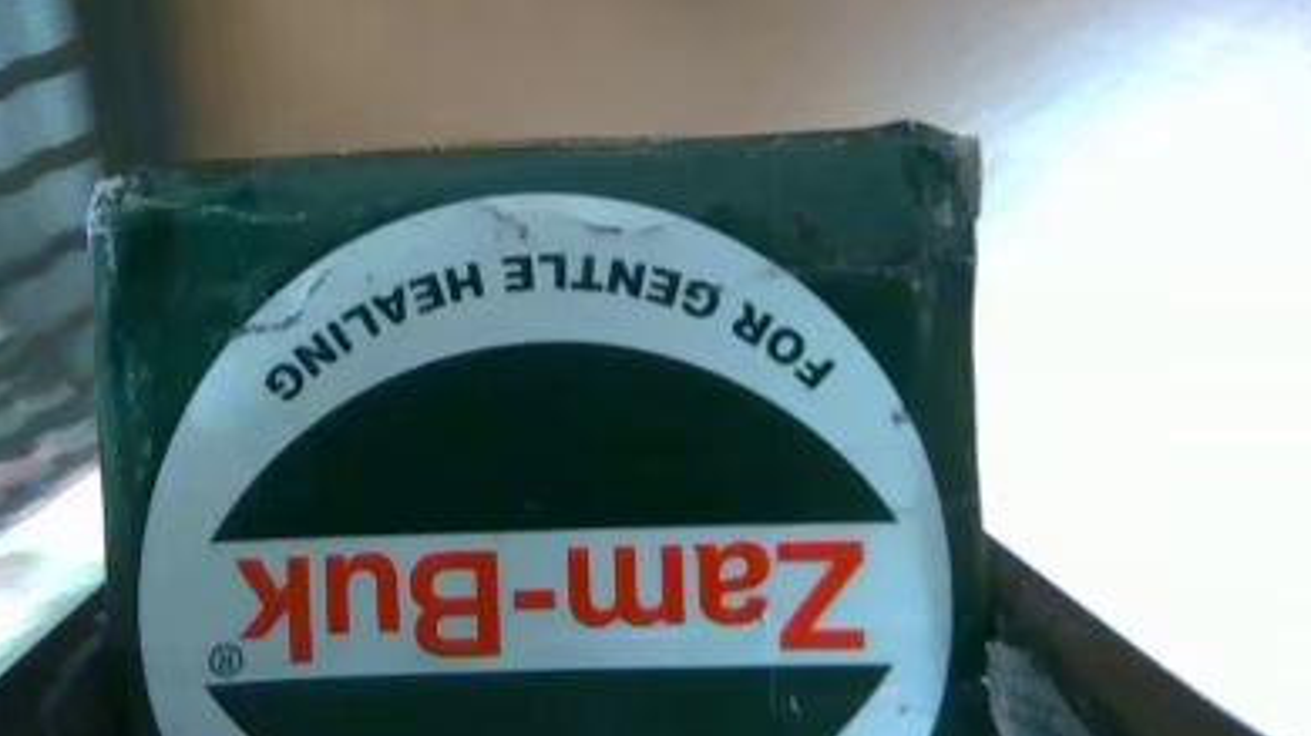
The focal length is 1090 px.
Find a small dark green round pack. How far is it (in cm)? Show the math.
Pixel: (549, 576)
Endpoints: (108, 505), (975, 475)
Apparent size = sqrt((975 - 108)^2 + (505 - 475)^2) = 868 px
True size ≈ 5.4 cm
Depth = focal length * true size / apparent size = 1090 * 5.4 / 868 = 6.8 cm
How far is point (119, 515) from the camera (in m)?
0.070
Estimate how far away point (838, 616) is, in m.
0.066
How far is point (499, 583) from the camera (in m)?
0.067
